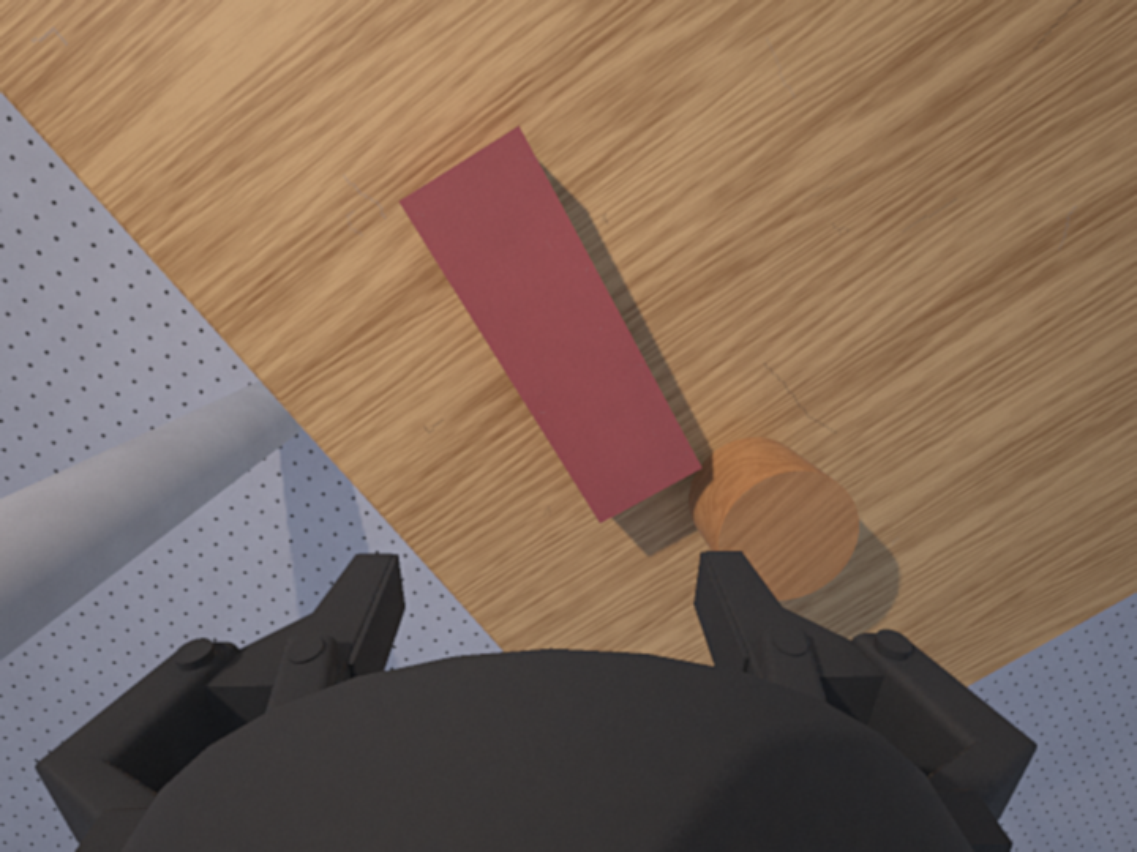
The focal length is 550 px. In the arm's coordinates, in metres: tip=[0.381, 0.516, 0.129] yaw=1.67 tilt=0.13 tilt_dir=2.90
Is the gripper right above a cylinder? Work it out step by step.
Cylinder: at (774, 515)
Spot straight below the gripper: (540, 447)
Gap right in the image ≈ 0.066 m
Gap up in the image ≈ -0.011 m
Image right, in the arm's axes = (cos(yaw), sin(yaw)) = (cos(1.67), sin(1.67)) = (-0.099, 0.995)
Image up, in the arm's axes = (-sin(yaw), cos(yaw)) = (-0.995, -0.099)
Move = gap right × image right + gap up × image up = 0.066 × (-0.099, 0.995) + (-0.011) × (-0.995, -0.099) = (0.004, 0.067) m
Goal = tip + move = (0.381, 0.516) + (0.004, 0.067) = (0.385, 0.583) m
Distance to move = √(0.004² + 0.067²) = 0.067 m
Lined up (within 0.02 m)? 0.067 ≥ 0.02, so no
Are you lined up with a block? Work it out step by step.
Block: at (551, 324)
Spot straight below the gripper: (540, 447)
Gap right in the image ≈ 0.003 m
Gap up in the image ≈ 0.041 m
Image right, in the arm's axes = (cos(yaw), sin(yaw)) = (cos(1.67), sin(1.67)) = (-0.099, 0.995)
Image up, in the arm's axes = (-sin(yaw), cos(yaw)) = (-0.995, -0.099)
Move = gap right × image right + gap up × image up = 0.003 × (-0.099, 0.995) + 0.041 × (-0.995, -0.099) = (-0.041, -0.001) m
Goal = tip + move = (0.381, 0.516) + (-0.041, -0.001) = (0.340, 0.515) m
Distance to move = √((-0.041)² + (-0.001)²) = 0.041 m
Lined up (within 0.02 m)? 0.041 ≥ 0.02, so no
